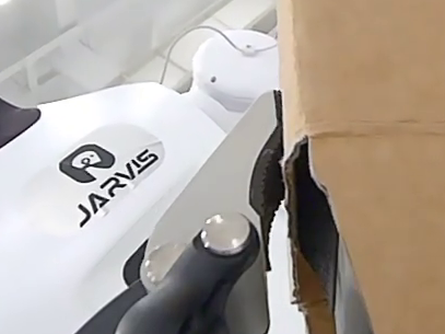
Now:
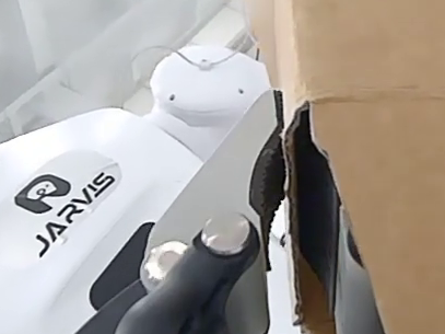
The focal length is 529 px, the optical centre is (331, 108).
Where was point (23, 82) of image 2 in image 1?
[44, 35]
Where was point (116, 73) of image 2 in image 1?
[135, 39]
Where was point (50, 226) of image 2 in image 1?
[93, 197]
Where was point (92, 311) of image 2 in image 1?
[123, 286]
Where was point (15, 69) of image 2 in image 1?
[38, 21]
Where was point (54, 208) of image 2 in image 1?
[97, 179]
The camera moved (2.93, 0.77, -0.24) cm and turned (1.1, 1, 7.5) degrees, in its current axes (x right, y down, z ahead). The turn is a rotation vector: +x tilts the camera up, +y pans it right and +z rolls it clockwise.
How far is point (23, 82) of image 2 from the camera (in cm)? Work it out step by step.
Same point in image 1: (44, 35)
Lens distortion: small
Corrected for the turn = (44, 35) rotated by (-1.1, -1, -7.5) degrees = (26, 84)
Disparity in x = 26 - 23 = 3 px, too small to triangulate
Estimated depth: about 457.4 cm
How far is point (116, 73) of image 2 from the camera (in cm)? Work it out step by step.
Same point in image 1: (135, 39)
Lens distortion: small
Corrected for the turn = (135, 39) rotated by (-1.1, -1, -7.5) degrees = (118, 76)
Disparity in y = 76 - 73 = 3 px, too small to triangulate
Estimated depth: about 551.6 cm
